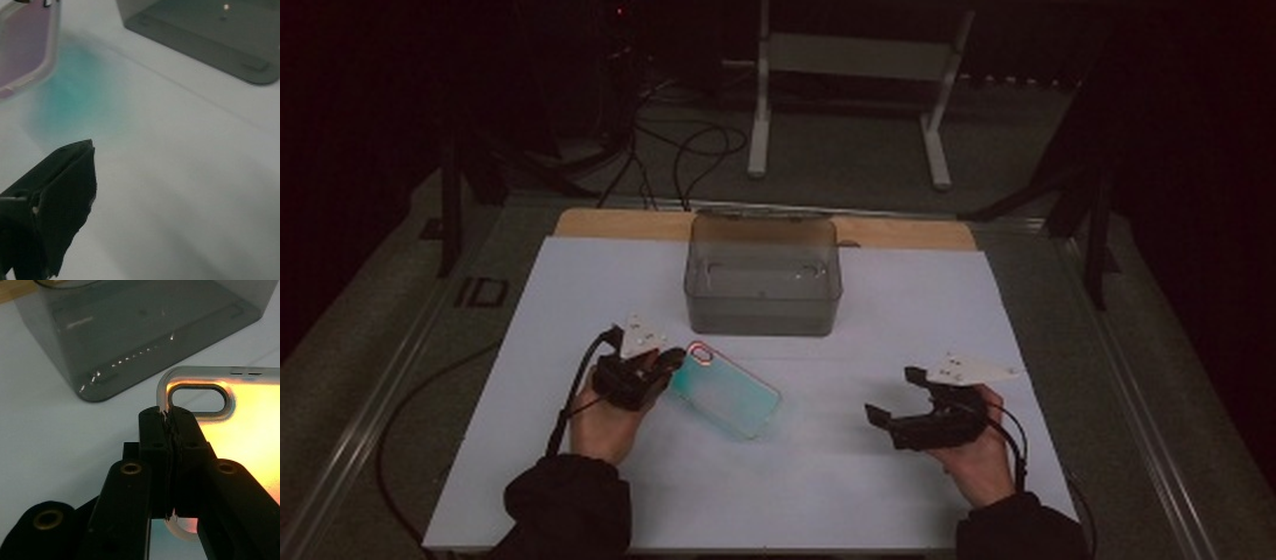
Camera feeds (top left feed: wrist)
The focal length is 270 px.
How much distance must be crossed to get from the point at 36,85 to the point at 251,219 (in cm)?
16.7

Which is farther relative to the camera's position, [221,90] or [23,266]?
[221,90]

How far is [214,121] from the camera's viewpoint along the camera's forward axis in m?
0.220

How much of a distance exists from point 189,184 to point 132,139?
6.7cm

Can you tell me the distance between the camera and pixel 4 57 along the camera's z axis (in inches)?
9.18

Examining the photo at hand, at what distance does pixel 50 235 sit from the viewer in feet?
0.224

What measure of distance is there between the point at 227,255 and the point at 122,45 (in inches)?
10.37

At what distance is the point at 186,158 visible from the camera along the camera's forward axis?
0.670 feet

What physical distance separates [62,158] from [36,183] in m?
0.013

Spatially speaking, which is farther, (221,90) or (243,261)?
(221,90)

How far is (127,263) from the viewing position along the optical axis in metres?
0.167

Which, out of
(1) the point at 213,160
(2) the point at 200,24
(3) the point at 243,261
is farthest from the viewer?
(2) the point at 200,24

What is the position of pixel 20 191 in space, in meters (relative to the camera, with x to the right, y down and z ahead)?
(-0.027, 0.012, 0.066)

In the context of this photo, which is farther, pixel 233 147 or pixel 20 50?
pixel 20 50

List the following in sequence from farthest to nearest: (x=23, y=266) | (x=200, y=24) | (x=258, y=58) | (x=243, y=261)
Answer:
(x=200, y=24) → (x=258, y=58) → (x=243, y=261) → (x=23, y=266)

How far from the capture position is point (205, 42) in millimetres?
293

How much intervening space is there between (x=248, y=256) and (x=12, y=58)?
22.1 centimetres

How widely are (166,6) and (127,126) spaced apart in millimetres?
223

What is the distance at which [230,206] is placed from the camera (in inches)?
6.76

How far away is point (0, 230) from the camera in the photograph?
0.220ft

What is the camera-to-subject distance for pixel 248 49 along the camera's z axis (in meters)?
0.269

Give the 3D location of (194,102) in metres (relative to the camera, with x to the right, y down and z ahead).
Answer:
(0.050, -0.034, 0.240)

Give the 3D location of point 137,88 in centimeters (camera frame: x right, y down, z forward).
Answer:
(-0.2, -5.2, 27.1)
